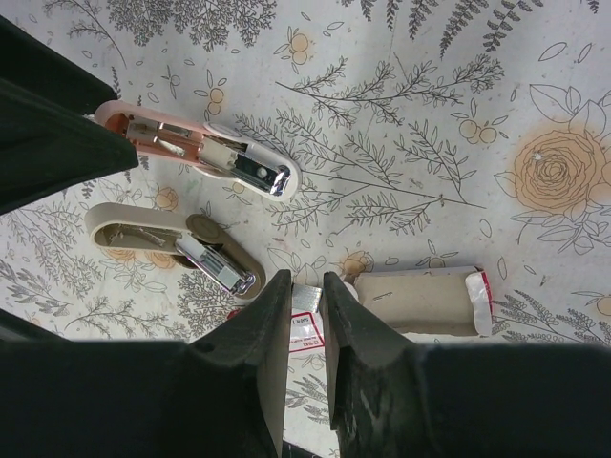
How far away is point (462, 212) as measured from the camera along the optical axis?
8.11 inches

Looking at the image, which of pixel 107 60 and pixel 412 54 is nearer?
pixel 412 54

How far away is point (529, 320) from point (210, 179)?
21.1cm

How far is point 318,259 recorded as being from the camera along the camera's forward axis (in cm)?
23.8

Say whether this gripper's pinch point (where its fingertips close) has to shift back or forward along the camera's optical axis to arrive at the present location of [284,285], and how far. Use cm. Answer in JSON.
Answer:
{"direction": "back", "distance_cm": 2.7}

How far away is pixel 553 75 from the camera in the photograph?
0.588 feet

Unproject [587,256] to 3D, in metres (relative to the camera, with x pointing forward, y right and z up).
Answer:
(0.192, 0.145, -0.012)

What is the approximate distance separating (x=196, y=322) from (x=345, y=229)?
5.40 inches

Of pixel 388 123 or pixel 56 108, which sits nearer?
pixel 56 108

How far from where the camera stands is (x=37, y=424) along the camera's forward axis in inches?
1.17

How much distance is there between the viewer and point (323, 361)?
0.834 feet

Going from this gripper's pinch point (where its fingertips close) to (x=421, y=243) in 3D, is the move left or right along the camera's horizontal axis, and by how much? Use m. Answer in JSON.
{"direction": "right", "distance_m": 0.066}

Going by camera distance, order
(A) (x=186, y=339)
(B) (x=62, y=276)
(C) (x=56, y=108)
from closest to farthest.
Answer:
(C) (x=56, y=108), (A) (x=186, y=339), (B) (x=62, y=276)

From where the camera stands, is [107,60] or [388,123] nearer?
[388,123]

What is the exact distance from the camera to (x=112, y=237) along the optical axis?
20.1cm

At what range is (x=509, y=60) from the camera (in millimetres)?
183

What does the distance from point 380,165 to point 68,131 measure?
0.152 m

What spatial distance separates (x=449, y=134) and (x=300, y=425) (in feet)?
0.731

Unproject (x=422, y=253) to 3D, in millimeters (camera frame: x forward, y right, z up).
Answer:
(218, 66, -12)

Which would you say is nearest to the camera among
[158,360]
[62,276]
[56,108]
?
[158,360]

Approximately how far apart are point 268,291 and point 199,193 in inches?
6.22

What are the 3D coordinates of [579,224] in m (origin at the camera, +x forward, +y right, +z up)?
(0.190, 0.140, 0.004)

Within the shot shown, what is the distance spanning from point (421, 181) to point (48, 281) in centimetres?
31.5

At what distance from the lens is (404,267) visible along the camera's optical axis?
22.3cm

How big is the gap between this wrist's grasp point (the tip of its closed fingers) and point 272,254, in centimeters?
10.1

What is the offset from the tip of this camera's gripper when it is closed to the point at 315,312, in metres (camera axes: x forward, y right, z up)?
(0.076, 0.005, -0.029)

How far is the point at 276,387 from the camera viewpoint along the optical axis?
0.270 ft
